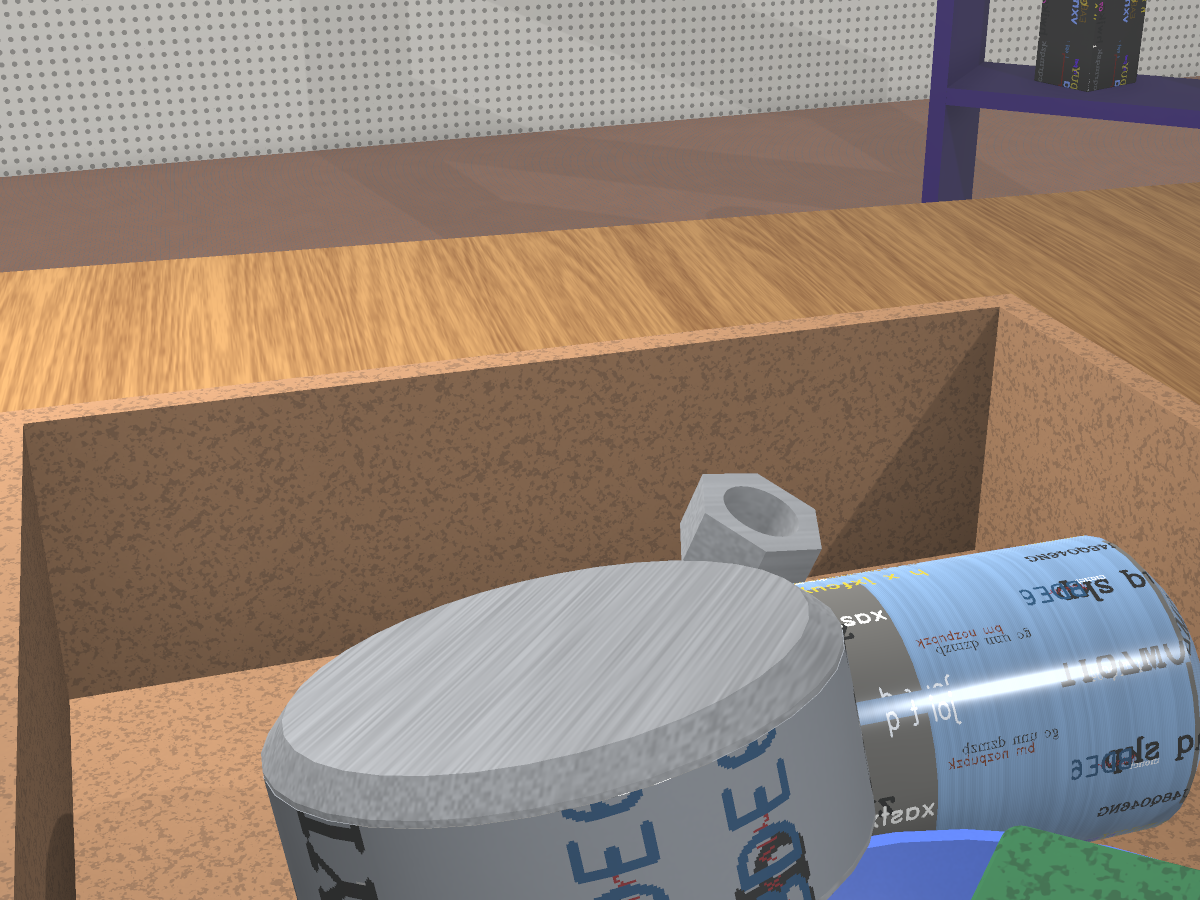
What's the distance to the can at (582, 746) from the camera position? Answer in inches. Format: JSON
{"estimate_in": 7.8}
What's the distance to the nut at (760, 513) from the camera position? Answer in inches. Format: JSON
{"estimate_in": 13.6}
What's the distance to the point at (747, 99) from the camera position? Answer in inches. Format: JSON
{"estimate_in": 151.8}
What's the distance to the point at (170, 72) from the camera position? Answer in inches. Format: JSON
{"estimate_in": 134.2}
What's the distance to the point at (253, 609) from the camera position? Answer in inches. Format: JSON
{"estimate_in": 15.5}
